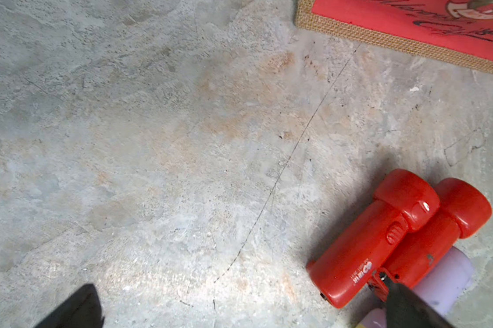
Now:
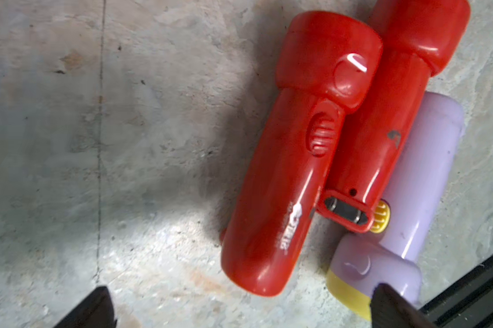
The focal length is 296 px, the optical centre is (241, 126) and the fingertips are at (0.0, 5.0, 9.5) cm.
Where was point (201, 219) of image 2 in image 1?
[302, 246]
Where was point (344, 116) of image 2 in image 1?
[407, 231]
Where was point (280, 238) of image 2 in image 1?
[355, 275]
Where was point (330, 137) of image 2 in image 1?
[398, 236]
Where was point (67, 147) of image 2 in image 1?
[265, 171]
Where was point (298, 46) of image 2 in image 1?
[395, 183]
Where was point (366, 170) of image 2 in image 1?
[408, 268]
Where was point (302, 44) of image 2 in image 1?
[398, 184]
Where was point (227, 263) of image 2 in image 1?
[317, 275]
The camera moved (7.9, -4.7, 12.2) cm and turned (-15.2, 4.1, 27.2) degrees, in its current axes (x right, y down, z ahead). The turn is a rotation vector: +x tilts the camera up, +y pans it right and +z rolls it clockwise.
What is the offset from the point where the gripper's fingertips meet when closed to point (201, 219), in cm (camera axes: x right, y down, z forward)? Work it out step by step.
Same point in image 1: (302, 246)
Lens distortion: small
With the camera's turn undone = (302, 246) rotated by (15.2, -4.1, -27.2) degrees = (305, 131)
Shift in x = 305 - 201 = 104 px
Pixels from centre = 305 - 241 = 64 px
Depth = (focal length * move right - pixels from centre * move ahead) / shift = (296 * 7.9 - 64 * 12.2) / 104 = (2338.4 - 780.8) / 104 = 1557.6 / 104 = 15.0 cm
Right of the camera: about -2.0 cm
Down from the camera: about 4.4 cm
Offset = (right, down, depth) - fingertips = (-2.0, 4.4, 15.0) - (0.0, 5.0, 9.5) = (-2.0, -0.6, 5.5) cm
Between the fingers? no
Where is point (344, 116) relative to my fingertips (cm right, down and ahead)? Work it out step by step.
Same point in image 1: (407, 231)
Lens distortion: small
With the camera's turn undone = (407, 231) rotated by (15.2, -4.1, -27.2) degrees = (387, 73)
Shift in x = 387 - 344 = 43 px
Pixels from centre = 387 - 241 = 146 px
Depth = (focal length * move right - pixels from centre * move ahead) / shift = (296 * 7.9 - 146 * 12.2) / 43 = (2338.4 - 1781.2) / 43 = 557.2 / 43 = 13.0 cm
Right of the camera = (x - centre x) * depth / focal length = (344 - 241) * 13.0 / 296 = 4.5 cm
Down from the camera = (y - centre y) * depth / focal length = (116 - 126) * 13.0 / 296 = -0.4 cm
Offset = (right, down, depth) - fingertips = (4.5, -0.4, 13.0) - (0.0, 5.0, 9.5) = (4.5, -5.4, 3.5) cm
Between the fingers? no
